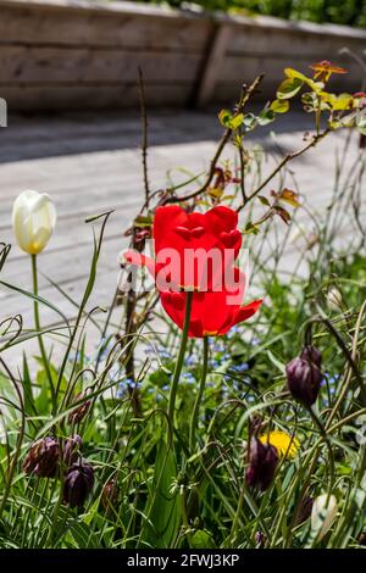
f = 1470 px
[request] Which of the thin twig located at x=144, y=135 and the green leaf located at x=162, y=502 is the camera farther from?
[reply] the thin twig
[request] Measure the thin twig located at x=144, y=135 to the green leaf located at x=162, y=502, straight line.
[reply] about 0.350 m
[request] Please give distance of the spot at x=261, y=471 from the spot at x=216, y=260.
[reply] about 0.167 m
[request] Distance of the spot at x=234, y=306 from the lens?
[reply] about 1.026 m
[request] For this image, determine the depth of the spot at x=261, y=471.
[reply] about 0.895 m
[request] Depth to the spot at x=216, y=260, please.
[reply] about 0.997 m
